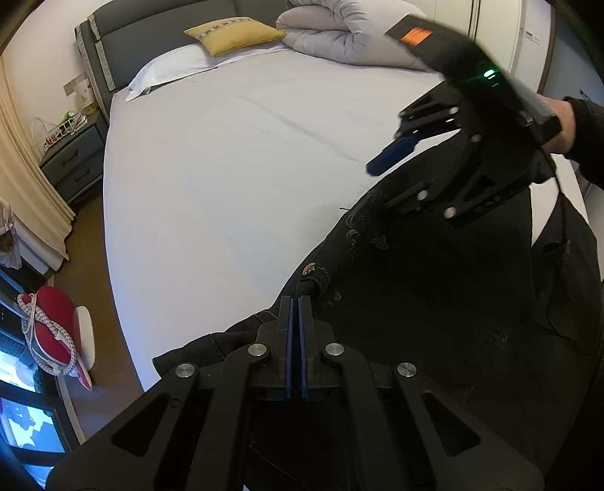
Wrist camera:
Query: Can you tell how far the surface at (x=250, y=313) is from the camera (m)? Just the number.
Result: 0.205
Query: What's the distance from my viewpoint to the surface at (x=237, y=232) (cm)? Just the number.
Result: 25.7
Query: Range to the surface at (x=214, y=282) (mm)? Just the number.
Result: 222
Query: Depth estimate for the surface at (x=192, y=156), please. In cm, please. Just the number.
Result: 34.7
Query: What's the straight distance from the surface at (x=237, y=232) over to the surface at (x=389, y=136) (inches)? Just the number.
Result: 13.1
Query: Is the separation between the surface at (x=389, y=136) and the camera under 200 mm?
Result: Nope
